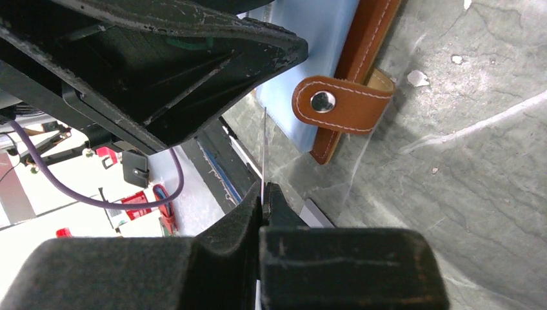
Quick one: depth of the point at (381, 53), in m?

The camera is 0.118 meters from the point at (381, 53).

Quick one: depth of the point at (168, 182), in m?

The camera is 0.578 meters from the point at (168, 182).

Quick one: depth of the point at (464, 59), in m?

The camera is 0.094 meters from the point at (464, 59).

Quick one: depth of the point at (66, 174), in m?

The camera is 2.448 meters from the point at (66, 174).

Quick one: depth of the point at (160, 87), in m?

The camera is 0.111 meters from the point at (160, 87).

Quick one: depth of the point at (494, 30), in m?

The camera is 0.086 meters from the point at (494, 30).

